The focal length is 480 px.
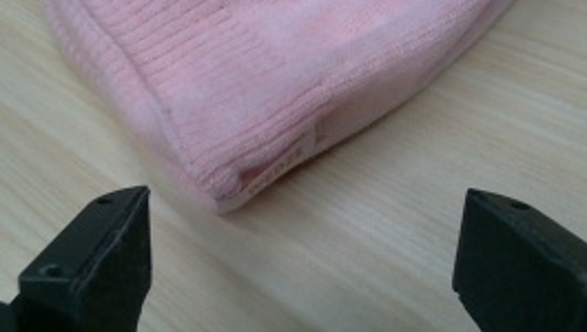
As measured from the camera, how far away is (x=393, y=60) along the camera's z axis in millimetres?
144

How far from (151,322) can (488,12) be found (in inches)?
5.68

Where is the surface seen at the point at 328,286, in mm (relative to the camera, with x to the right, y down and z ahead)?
(10, 34, 137)

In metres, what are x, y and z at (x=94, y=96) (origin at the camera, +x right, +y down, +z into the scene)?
(-0.076, -0.027, 0.178)

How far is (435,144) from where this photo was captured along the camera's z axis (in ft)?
0.512

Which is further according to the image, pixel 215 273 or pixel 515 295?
pixel 215 273

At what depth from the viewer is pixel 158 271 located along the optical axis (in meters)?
0.143

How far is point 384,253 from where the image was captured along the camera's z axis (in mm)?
141

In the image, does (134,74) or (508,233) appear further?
(134,74)

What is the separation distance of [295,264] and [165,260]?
4.0cm

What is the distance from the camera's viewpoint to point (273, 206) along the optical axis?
150mm

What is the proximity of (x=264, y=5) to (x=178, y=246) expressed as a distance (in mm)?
84

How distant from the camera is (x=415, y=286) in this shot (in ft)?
0.444

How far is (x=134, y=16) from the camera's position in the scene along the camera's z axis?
0.157 m

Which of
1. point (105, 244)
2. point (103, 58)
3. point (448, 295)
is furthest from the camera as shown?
point (103, 58)

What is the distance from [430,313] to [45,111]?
0.497 feet

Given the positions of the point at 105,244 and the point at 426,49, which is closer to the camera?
the point at 105,244

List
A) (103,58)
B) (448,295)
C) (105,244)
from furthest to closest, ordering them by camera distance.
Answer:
(103,58), (448,295), (105,244)

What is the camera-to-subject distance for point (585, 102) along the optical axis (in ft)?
0.518

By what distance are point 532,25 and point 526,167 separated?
5.7cm

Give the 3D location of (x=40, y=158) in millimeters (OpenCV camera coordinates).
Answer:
(-91, -3, 167)

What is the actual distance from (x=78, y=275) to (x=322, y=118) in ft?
0.290

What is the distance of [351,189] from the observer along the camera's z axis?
15.1 cm
